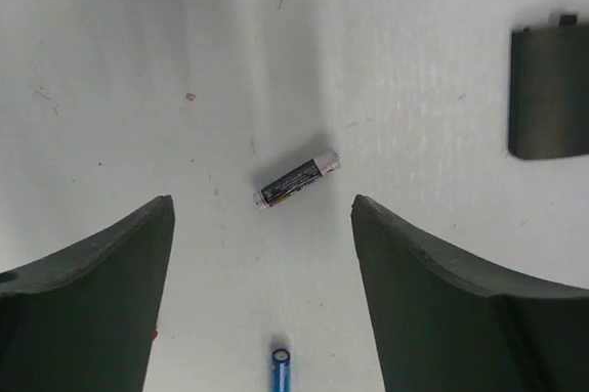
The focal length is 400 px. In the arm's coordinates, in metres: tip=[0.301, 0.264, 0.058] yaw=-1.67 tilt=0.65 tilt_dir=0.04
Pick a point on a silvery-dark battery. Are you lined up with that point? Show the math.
Silvery-dark battery: at (296, 179)
Where the gripper would land if lowered straight down: (272, 176)
Gap right in the image: about 0.011 m
Gap up in the image: about -0.001 m
Image right, in the arm's axes = (cos(yaw), sin(yaw)) = (cos(-1.67), sin(-1.67)) = (-0.099, -0.995)
Image up, in the arm's axes = (-sin(yaw), cos(yaw)) = (0.995, -0.099)
Move = gap right * image right + gap up * image up = 0.011 * (-0.099, -0.995) + (-0.001) * (0.995, -0.099) = (-0.002, -0.011) m
New position = tip + move = (0.301, 0.264) + (-0.002, -0.011) = (0.299, 0.253) m
Distance to move = sqrt((-0.002)^2 + (-0.011)^2) = 0.011 m
Lined up (within 0.02 m)? 0.011 < 0.02, so yes
